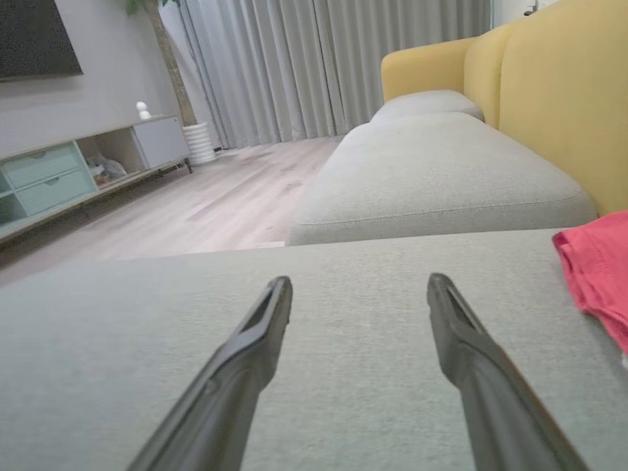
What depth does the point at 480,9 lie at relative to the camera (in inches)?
112.98

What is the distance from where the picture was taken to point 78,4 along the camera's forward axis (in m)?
2.638

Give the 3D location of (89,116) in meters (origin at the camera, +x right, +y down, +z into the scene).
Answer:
(-1.603, -0.849, 2.642)

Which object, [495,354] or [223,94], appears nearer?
[495,354]

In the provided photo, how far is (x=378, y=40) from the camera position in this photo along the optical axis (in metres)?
3.217

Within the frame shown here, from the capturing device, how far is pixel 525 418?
5.6 cm

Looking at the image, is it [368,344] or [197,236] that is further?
[197,236]

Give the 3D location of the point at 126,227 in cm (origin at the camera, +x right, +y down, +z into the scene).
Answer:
(-104.2, -4.1, 202.4)

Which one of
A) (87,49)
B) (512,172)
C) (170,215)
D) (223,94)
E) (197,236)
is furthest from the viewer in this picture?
(223,94)

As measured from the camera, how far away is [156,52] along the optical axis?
3.298 metres

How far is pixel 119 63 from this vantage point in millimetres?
2923

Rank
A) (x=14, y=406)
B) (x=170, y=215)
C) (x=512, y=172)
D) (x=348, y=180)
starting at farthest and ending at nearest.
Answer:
(x=170, y=215) > (x=348, y=180) > (x=512, y=172) > (x=14, y=406)

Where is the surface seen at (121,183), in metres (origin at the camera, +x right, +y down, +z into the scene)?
(-1.284, -0.344, 2.442)

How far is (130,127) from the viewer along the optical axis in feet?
8.433

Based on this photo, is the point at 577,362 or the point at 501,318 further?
the point at 501,318

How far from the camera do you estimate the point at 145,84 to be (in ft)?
10.341

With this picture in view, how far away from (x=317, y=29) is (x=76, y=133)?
223.8cm

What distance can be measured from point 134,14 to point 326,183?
3.335m

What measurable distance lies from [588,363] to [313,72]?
374.7 centimetres

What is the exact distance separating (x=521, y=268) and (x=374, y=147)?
69.4 centimetres

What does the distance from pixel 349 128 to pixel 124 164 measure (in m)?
2.093

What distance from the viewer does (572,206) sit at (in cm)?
50.5

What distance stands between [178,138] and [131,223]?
117.5 centimetres
